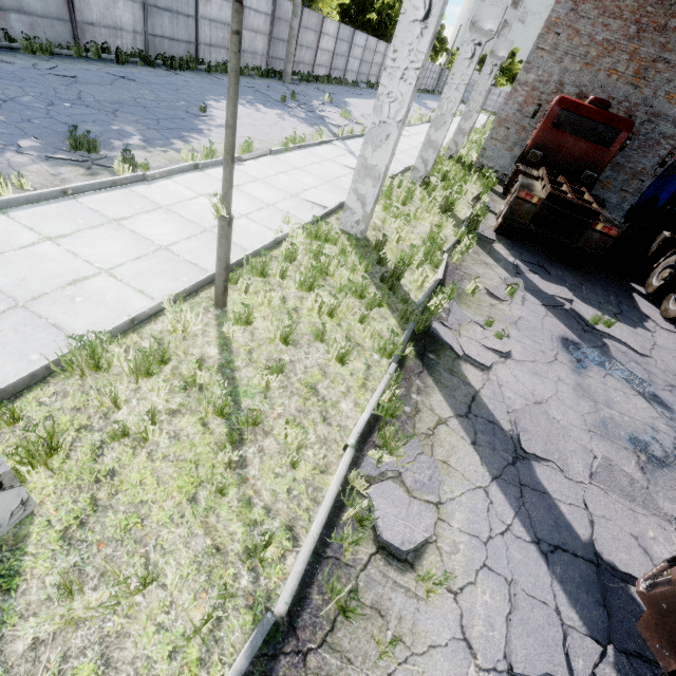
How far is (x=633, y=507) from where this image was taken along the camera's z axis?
409 cm

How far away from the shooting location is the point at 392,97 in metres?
5.93

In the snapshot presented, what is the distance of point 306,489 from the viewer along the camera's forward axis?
317 cm

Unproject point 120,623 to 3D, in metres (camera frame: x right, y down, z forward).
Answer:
(-1.42, 1.87, 2.21)

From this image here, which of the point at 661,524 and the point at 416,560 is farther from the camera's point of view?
the point at 661,524

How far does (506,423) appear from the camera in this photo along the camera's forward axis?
4547 mm

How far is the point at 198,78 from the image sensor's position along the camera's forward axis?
1508 cm

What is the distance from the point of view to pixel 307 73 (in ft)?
79.3

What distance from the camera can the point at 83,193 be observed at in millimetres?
5793

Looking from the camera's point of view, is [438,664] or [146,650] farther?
[438,664]

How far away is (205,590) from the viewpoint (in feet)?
8.02

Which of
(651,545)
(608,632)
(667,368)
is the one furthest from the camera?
(667,368)

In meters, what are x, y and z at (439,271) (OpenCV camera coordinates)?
(2.13, -1.38, 7.08)

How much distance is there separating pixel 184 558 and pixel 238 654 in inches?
28.7

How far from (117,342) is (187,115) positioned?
10114 millimetres

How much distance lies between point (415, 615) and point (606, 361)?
621 cm

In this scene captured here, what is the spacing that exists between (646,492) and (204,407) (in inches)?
212

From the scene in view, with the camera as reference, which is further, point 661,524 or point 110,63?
point 110,63

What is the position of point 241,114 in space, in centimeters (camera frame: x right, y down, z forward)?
(-359, -831, 1257)

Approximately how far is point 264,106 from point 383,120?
1126 cm

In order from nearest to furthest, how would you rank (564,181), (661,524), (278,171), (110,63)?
(661,524)
(278,171)
(564,181)
(110,63)

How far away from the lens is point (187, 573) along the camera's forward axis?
2490mm

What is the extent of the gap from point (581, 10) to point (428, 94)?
4743 centimetres
